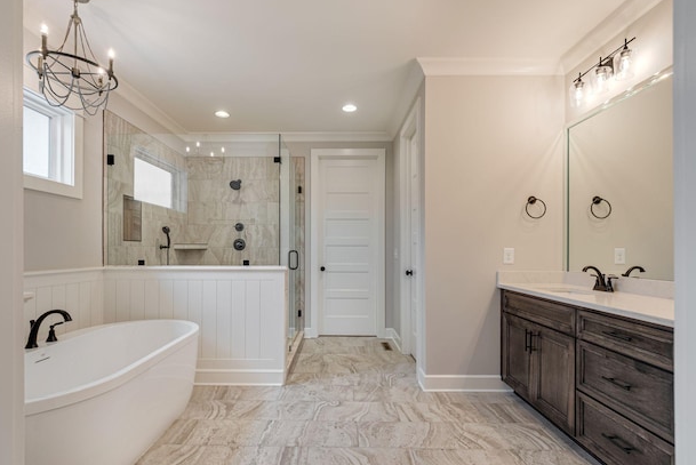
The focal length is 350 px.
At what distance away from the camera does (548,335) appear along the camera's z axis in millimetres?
2126

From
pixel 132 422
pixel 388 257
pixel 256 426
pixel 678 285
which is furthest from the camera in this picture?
pixel 388 257

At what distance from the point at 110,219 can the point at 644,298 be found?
12.2 ft

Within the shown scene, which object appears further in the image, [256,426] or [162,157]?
[162,157]

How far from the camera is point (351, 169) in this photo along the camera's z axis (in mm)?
4381

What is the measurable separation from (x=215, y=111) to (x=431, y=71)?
2221 millimetres

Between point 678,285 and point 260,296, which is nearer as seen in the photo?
point 678,285

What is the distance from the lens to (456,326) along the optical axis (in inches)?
105

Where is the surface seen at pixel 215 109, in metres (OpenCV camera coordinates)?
(-1.35, -1.26, 3.55)

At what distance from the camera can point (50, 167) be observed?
2.42 metres

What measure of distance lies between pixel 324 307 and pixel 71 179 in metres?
2.84

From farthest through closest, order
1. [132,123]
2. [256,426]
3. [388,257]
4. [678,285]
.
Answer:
1. [388,257]
2. [132,123]
3. [256,426]
4. [678,285]

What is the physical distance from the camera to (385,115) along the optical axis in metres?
3.74

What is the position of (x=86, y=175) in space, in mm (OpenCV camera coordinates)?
(-1976, -432, 2637)

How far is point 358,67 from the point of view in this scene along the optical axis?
8.97 ft

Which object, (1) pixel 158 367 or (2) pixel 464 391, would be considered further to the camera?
(2) pixel 464 391

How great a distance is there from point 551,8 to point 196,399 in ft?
11.5

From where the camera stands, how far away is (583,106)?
250 centimetres

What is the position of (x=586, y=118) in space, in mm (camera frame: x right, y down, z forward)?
(1694, -810, 2459)

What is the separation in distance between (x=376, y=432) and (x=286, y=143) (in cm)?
335

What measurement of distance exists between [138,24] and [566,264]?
11.2 feet

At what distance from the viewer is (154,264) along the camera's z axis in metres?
3.09

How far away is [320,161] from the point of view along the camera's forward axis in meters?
4.37
